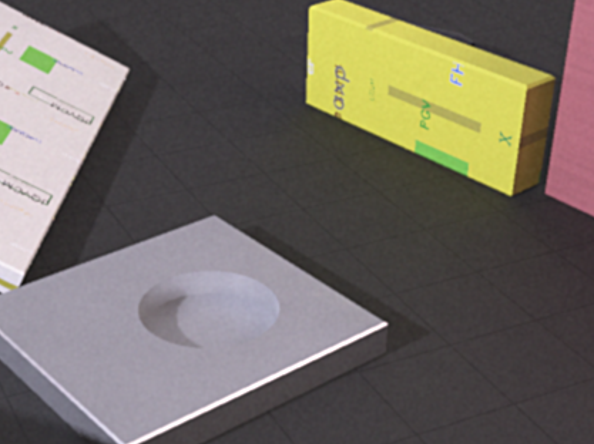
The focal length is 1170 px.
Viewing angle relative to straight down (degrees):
61 degrees
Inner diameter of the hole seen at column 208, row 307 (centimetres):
3.3 cm
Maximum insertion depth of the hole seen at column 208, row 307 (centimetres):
0.6 cm
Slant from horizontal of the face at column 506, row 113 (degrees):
90 degrees
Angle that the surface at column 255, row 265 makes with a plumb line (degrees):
90 degrees
